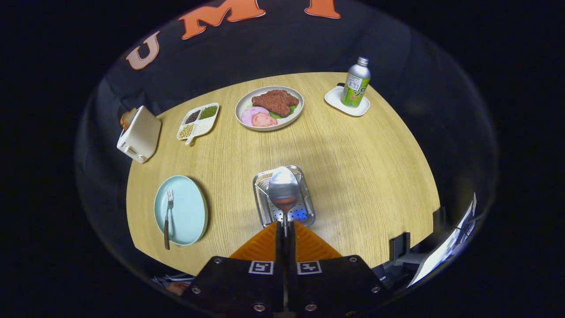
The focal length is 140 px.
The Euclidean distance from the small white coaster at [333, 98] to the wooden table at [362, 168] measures 11 in.
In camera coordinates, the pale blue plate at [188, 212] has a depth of 11 in.
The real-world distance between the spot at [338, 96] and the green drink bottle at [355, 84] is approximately 5 in.
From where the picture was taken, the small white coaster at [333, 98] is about 16 in away.
